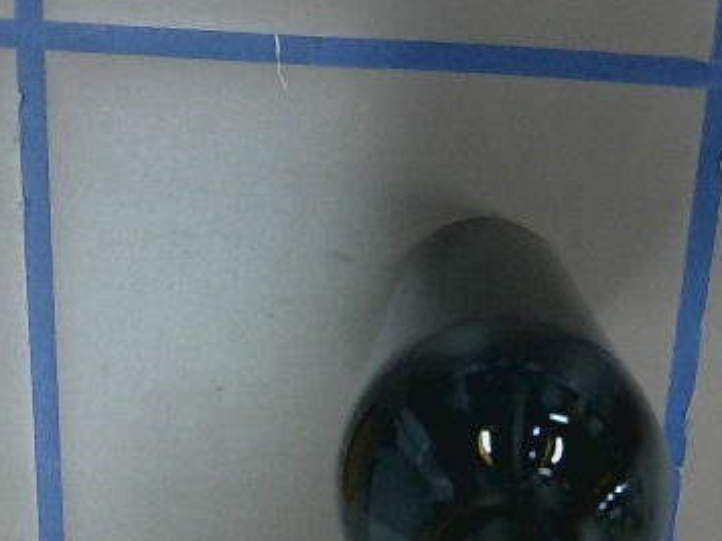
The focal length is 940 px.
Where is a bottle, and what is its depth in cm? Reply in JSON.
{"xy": [506, 481], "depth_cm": 17.5}
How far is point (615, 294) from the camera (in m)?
0.347
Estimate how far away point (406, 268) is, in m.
0.342
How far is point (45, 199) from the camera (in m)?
0.341
